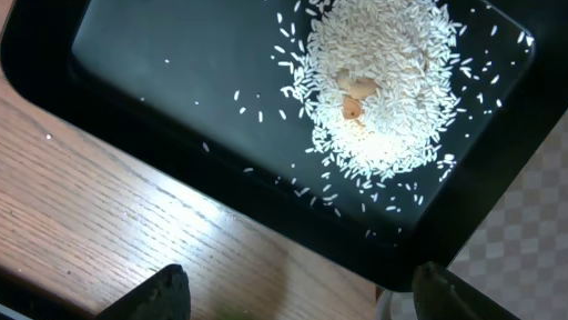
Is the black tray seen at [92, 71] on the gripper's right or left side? left
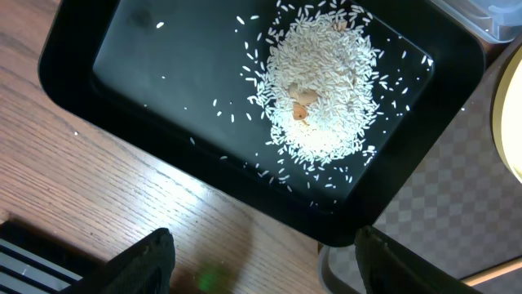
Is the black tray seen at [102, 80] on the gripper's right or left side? left
